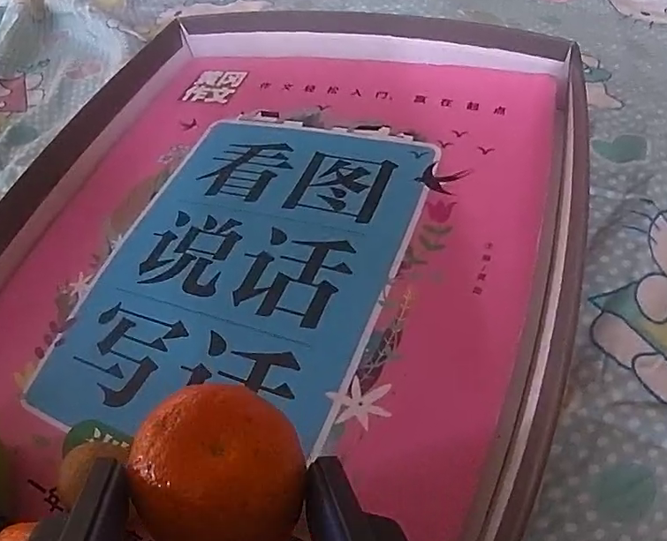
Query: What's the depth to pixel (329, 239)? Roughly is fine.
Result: Estimated at 8 inches.
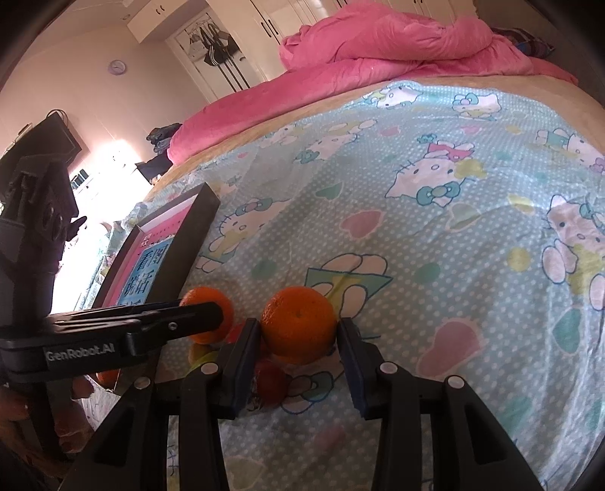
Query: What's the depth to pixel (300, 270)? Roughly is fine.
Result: Estimated at 7 inches.
